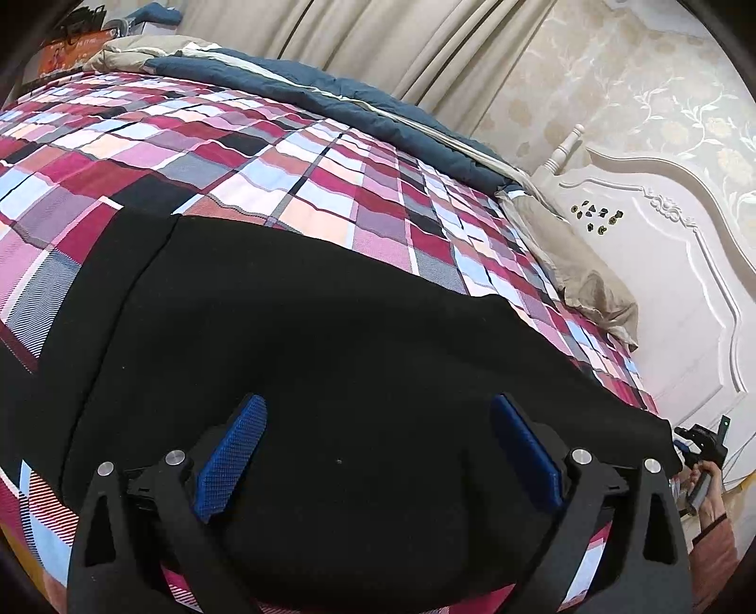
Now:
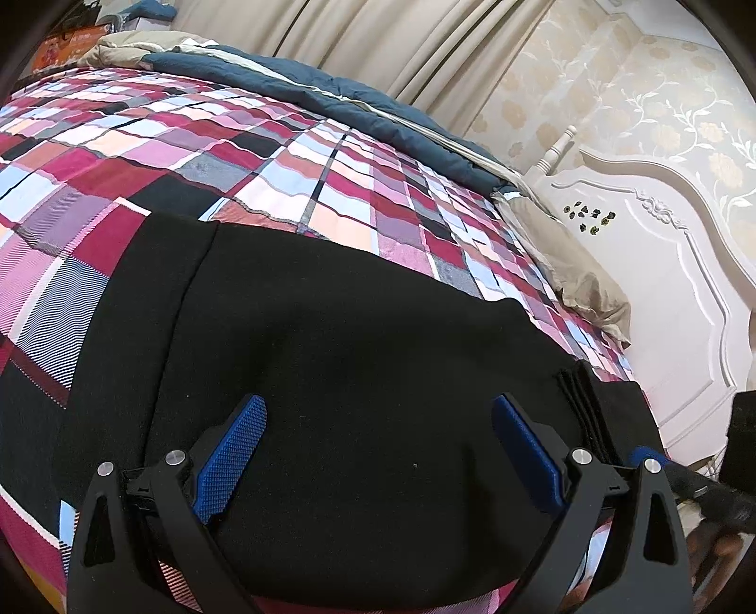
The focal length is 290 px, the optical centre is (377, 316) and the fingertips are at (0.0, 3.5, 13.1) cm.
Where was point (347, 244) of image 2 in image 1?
[316, 236]
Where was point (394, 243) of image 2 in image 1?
[372, 237]
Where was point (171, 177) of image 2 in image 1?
[153, 177]
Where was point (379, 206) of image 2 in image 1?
[363, 200]
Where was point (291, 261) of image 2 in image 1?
[242, 250]
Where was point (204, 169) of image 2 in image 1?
[186, 168]
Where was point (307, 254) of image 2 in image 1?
[261, 244]
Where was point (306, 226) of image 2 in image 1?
[276, 219]
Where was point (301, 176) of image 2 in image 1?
[283, 173]
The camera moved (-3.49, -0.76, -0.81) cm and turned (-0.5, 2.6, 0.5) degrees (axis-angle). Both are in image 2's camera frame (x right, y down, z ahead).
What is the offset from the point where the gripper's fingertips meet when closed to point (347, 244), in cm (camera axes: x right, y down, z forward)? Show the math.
Same point in image 1: (316, 236)
Lens distortion: small
With the camera's turn undone = (316, 236) rotated by (0.5, -2.6, -0.5) degrees = (301, 233)
Parallax in x = 301 − 347 = -46 px
Pixels from centre = 301 − 377 = -76 px
Depth = (focal length × move right − pixels from centre × move ahead) / parallax = (290 × (-3.49) − (-76) × (-0.81)) / (-46) = (-1012.1 − 61.56) / (-46) = -1073.66 / (-46) = 23.3 cm
Right of the camera = (x − centre x) × depth / focal length = (347 − 377) × 23.3 / 290 = -2.4 cm
Down from the camera = (y − centre y) × depth / focal length = (244 − 316) × 23.3 / 290 = -5.8 cm
Offset = (right, down, depth) − fingertips = (-2.4, -5.8, 23.3) − (0.0, 3.5, 13.1) = (-2.4, -9.3, 10.2) cm
Between the fingers? no
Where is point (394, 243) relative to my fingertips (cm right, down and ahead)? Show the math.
Same point in image 1: (372, 237)
Lens distortion: small
With the camera's turn undone = (372, 237) rotated by (0.5, -2.6, -0.5) degrees = (358, 234)
Parallax in x = 358 − 394 = -36 px
Pixels from centre = 358 − 377 = -19 px
Depth = (focal length × move right − pixels from centre × move ahead) / parallax = (290 × (-3.49) − (-19) × (-0.81)) / (-36) = (-1012.1 − 15.39) / (-36) = -1027.49 / (-36) = 28.5 cm
Right of the camera = (x − centre x) × depth / focal length = (394 − 377) × 28.5 / 290 = 1.7 cm
Down from the camera = (y − centre y) × depth / focal length = (243 − 316) × 28.5 / 290 = -7.2 cm
Offset = (right, down, depth) − fingertips = (1.7, -7.2, 28.5) − (0.0, 3.5, 13.1) = (1.7, -10.7, 15.4) cm
Between the fingers? no
